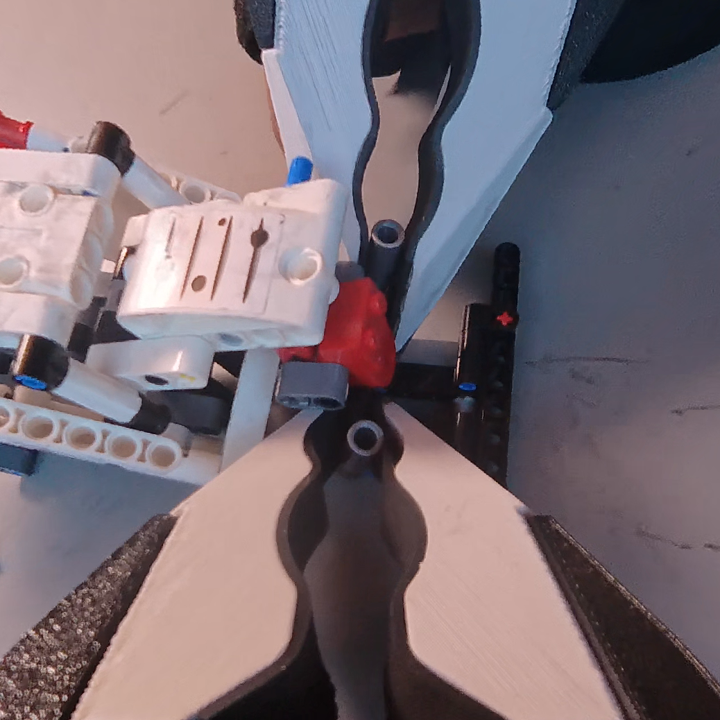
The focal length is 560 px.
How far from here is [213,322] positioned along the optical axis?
0.348 feet

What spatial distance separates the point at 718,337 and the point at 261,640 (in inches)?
5.96

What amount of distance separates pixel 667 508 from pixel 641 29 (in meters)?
0.154

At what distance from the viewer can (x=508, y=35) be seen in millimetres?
134

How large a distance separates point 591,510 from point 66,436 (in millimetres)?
127

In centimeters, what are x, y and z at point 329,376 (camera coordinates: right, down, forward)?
(-0.6, 0.5, 11.5)

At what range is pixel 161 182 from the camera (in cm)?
13.1

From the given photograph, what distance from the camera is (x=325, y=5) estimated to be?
132mm

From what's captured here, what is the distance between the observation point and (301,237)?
111 mm

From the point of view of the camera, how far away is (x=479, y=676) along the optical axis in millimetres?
63

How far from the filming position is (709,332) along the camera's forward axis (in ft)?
0.528

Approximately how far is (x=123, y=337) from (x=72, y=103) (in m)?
0.200

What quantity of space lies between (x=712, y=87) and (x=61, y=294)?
0.683 ft

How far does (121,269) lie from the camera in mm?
119

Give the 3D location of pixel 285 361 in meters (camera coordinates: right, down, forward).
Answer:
(-0.016, 0.002, 0.119)

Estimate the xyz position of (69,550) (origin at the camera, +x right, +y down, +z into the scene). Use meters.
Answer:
(-0.092, 0.061, 0.168)

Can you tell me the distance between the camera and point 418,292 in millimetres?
143
